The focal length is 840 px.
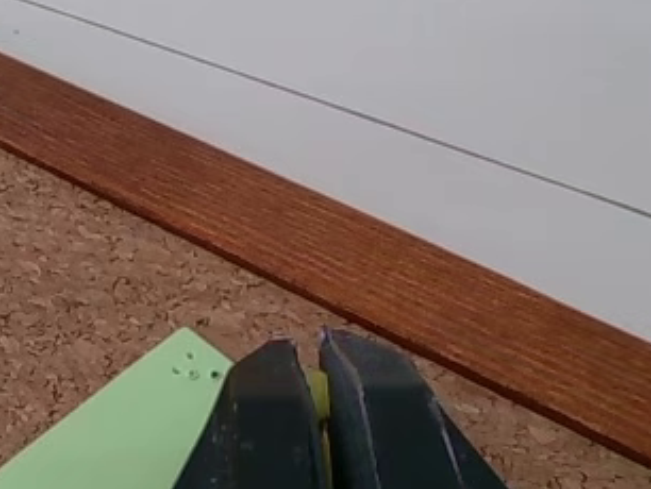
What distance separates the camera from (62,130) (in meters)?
0.141

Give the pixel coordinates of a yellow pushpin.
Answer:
(320, 398)

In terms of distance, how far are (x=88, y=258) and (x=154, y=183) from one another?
1.8cm

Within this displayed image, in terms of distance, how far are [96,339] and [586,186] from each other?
0.315 ft

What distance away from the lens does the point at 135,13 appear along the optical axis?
186mm

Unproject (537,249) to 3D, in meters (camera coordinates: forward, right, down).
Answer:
(0.150, 0.036, 0.001)

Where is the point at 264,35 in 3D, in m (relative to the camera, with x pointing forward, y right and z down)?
(0.185, -0.014, -0.046)

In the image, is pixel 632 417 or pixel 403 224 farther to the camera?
pixel 403 224

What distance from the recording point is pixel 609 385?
0.115 meters

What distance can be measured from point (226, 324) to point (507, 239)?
0.187ft

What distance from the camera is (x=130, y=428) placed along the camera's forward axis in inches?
4.02

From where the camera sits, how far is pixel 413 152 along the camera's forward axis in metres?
0.164

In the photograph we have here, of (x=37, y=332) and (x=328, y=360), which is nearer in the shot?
(x=328, y=360)

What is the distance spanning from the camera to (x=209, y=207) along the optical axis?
0.133 meters

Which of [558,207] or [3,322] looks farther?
[558,207]

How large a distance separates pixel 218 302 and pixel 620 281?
7.0 centimetres

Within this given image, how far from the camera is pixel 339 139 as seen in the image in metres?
0.165

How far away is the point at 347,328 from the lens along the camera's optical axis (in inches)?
4.76
